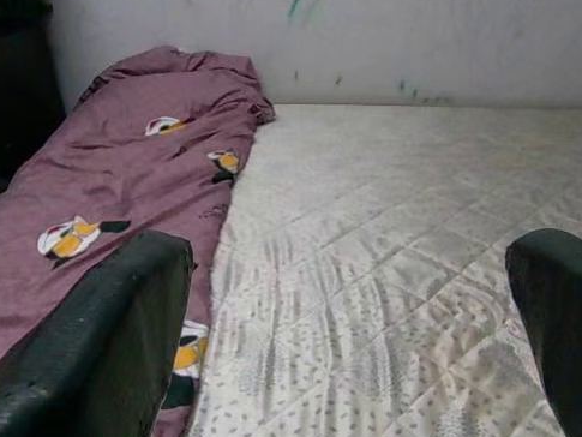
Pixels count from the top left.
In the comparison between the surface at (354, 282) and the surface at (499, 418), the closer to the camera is the surface at (499, 418).
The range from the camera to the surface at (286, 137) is 114.6 centimetres.
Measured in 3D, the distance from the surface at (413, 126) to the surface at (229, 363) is 84.1 centimetres.
